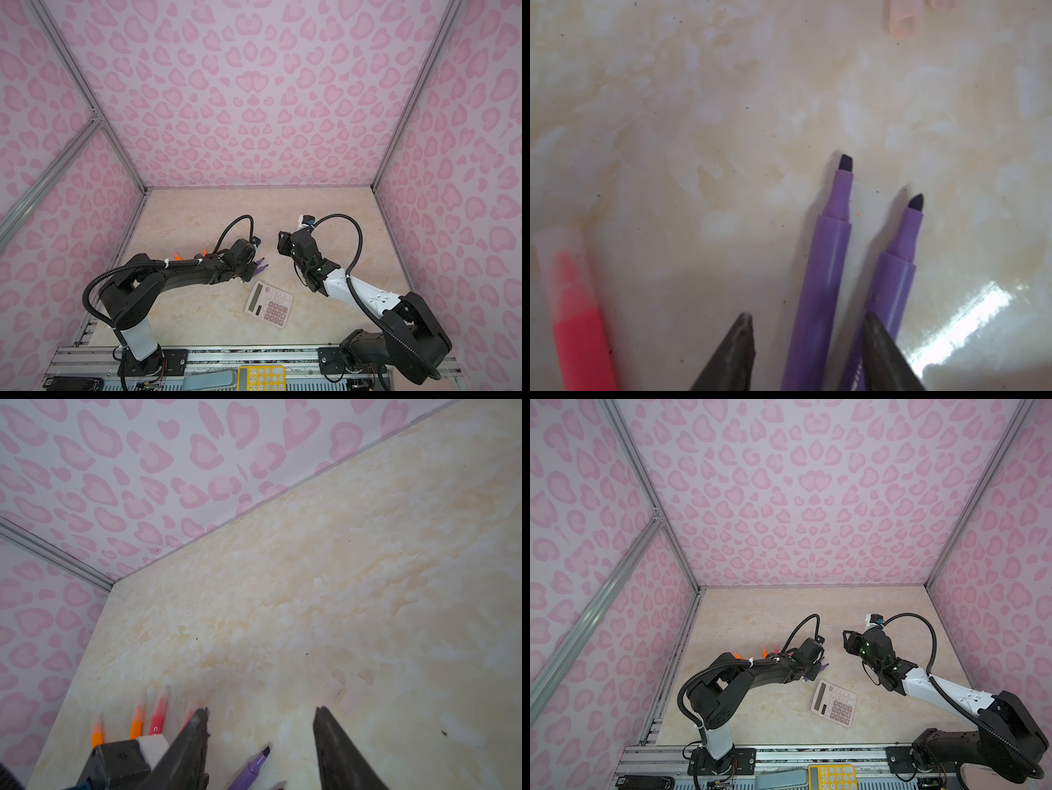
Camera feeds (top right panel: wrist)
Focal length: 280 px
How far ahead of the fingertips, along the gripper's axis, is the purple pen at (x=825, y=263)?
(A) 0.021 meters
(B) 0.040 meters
A
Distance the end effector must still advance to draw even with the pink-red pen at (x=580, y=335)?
0.011 meters
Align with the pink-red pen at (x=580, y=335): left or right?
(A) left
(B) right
A
